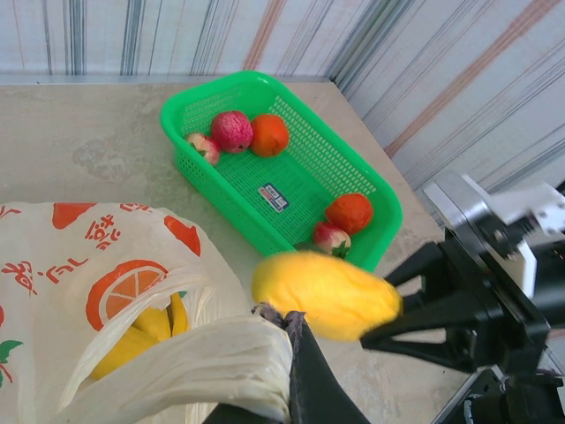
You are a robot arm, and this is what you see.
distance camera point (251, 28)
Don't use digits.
Twenty-seven inches
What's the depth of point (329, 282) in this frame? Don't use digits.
Eight inches
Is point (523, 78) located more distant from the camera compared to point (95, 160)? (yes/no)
Yes
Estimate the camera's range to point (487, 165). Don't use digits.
Twenty-nine inches
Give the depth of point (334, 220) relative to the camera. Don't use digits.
Twenty-three inches
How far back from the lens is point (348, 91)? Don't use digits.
Thirty-seven inches
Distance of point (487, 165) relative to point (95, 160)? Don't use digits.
Twenty-nine inches
